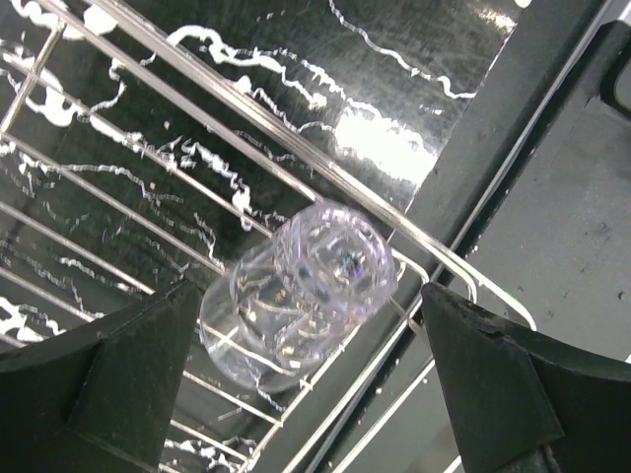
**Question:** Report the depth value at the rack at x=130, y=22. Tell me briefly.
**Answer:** The depth is 17.6 cm.

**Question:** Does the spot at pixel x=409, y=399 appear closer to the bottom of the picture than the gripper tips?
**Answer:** Yes.

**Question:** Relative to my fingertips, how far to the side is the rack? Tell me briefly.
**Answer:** 8.5 cm left, roughly.

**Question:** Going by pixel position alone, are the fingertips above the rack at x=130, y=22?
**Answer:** No.

